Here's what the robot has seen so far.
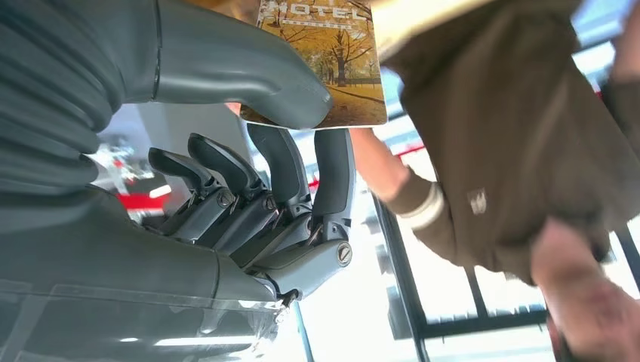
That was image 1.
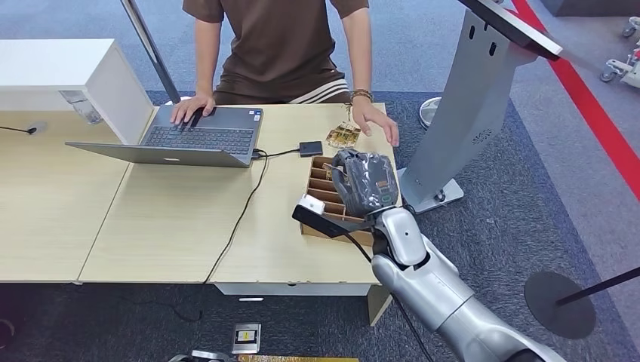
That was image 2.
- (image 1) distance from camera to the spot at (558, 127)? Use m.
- About 0.495 metres from the camera.
